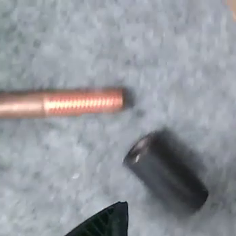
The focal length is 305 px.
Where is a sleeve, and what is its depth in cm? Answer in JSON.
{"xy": [166, 172], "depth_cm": 12.0}
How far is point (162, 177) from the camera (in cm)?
11.9
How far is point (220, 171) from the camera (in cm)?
13.6
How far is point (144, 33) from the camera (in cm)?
11.2
